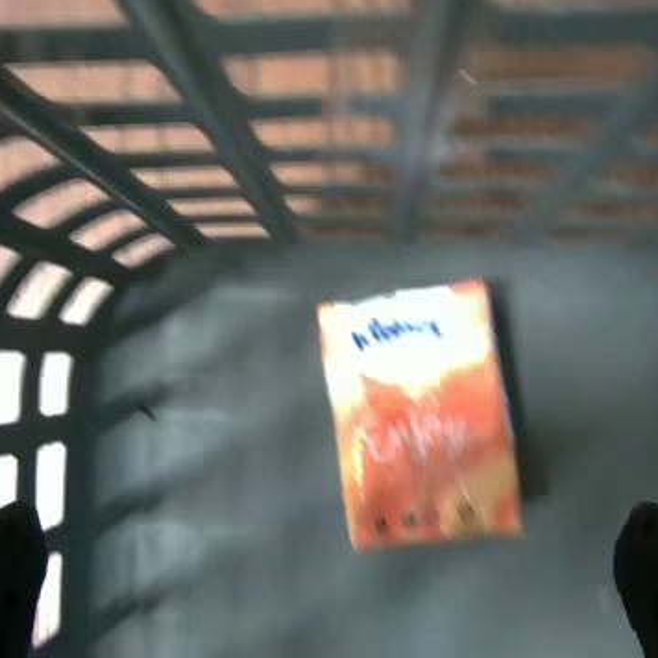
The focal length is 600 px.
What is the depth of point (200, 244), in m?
0.195
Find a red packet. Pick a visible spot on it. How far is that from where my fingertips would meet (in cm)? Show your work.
Where the fingertips would meet: pixel (321, 538), depth ~ 9.5 cm
Red packet: pixel (409, 352), depth ~ 17.7 cm
Forward = object depth - fingertip depth = 17.7 - 9.5 = 8.2 cm
Right of the fingertips ~ 2.5 cm
Down from the fingertips ~ -2.6 cm
Straight-line distance = sqrt(forward**2 + right**2 + down**2) = sqrt(8.2**2 + 2.5**2 + (-2.6)**2) = 9.0 cm
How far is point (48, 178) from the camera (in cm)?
12.8
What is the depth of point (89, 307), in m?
0.191
